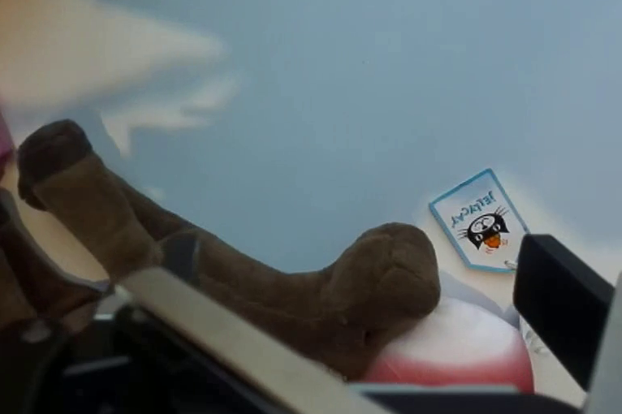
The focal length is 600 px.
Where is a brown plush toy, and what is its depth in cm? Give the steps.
Position in the image: (340, 308)
Edge pixels: (19, 192), (424, 316)
Size in pixels = sqrt((424 - 19)**2 + (316 - 192)**2) = 424 px
True size ~ 19.9 cm
Depth = focal length * true size / size in pixels = 600 * 19.9 / 424 = 28.2 cm
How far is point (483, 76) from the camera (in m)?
0.26
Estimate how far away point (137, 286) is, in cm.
12.0
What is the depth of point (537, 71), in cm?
25.9
